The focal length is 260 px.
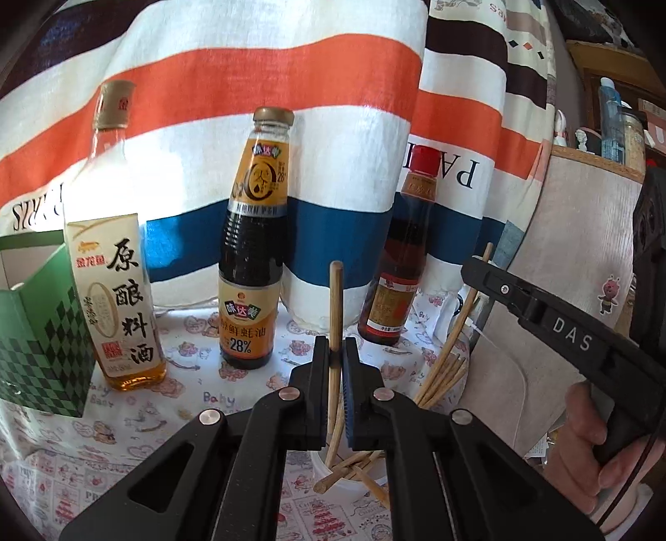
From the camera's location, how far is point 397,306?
1.017 feet

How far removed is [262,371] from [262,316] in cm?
6.8

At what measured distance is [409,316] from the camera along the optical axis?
41.6 centimetres

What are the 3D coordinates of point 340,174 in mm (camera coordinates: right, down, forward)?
(7, -74, 172)

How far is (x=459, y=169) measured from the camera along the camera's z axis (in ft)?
0.82

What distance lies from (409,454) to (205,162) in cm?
22.7

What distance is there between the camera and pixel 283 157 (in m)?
0.18

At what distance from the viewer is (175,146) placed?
6.17 inches

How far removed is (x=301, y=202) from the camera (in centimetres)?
19.8

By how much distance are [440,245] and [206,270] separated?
0.880ft

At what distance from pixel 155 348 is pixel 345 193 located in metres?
0.21

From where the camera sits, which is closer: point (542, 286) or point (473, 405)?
point (542, 286)

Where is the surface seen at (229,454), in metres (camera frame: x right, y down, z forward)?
(-0.032, 0.055, 0.061)

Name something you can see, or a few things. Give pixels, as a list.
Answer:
- clear plastic cup (347,491)

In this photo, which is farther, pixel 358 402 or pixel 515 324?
pixel 515 324

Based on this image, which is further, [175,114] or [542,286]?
[542,286]

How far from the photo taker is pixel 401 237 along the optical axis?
0.29 m

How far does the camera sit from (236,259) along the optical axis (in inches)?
7.88
